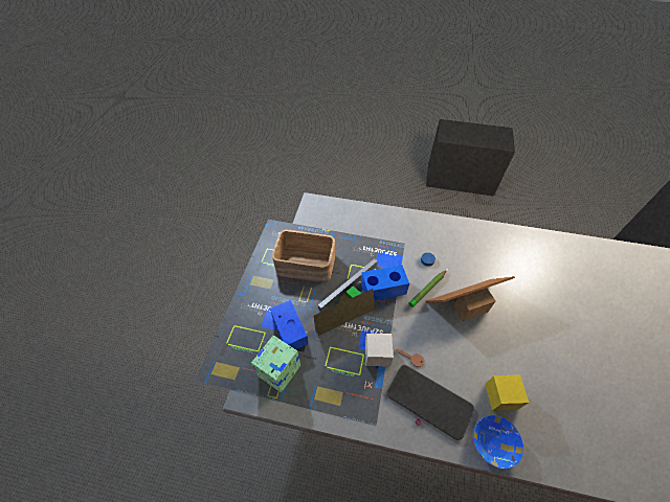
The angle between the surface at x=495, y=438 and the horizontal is 0°.
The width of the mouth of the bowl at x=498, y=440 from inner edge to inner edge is 0.079 metres.
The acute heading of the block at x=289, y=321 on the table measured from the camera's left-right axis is 65°.
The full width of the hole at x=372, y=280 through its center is 0.025 metres.
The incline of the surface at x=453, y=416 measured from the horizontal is 0°.
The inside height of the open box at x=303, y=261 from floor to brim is 0.058 metres.
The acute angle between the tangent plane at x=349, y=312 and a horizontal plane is 75°.
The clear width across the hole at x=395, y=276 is 0.025 metres.
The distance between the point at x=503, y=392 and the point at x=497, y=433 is 0.072 metres.
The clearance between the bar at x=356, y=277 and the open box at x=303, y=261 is 0.039 metres.
